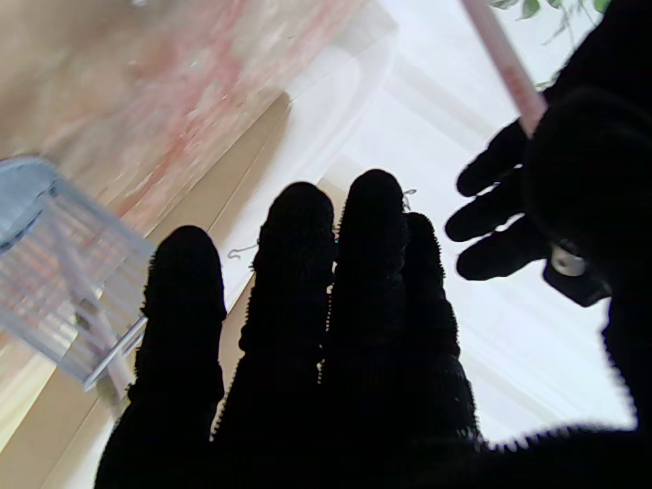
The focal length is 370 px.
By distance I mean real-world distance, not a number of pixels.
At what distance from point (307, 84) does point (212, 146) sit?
0.23 metres

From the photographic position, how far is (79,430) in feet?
1.50

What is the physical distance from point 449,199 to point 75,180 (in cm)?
51.8

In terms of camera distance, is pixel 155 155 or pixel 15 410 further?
pixel 15 410

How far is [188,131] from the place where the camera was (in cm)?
37.3

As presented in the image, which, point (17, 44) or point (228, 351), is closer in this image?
point (17, 44)

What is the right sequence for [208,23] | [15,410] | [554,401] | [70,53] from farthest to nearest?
1. [554,401]
2. [15,410]
3. [208,23]
4. [70,53]

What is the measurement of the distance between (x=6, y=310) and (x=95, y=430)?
34.3 cm

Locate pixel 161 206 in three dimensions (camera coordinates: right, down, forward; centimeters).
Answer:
(-20.2, -4.7, 47.4)

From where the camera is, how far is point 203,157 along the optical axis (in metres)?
0.47

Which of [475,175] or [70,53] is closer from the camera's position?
[70,53]

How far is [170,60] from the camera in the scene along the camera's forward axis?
0.829 ft

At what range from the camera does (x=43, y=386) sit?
465 mm

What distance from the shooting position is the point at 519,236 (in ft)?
0.55

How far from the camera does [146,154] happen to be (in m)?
0.33

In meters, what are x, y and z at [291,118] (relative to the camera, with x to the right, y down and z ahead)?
(-0.053, -0.200, 0.592)

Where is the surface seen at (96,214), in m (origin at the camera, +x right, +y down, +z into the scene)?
(-0.134, -0.018, 0.226)

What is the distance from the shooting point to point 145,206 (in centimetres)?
42.5

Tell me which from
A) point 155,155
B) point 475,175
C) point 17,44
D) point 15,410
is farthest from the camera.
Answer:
point 15,410

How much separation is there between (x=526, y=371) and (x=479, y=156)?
0.52 m

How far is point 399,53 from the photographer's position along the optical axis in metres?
0.67

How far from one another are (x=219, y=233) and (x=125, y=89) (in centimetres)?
30.1

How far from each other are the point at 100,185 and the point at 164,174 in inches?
4.16
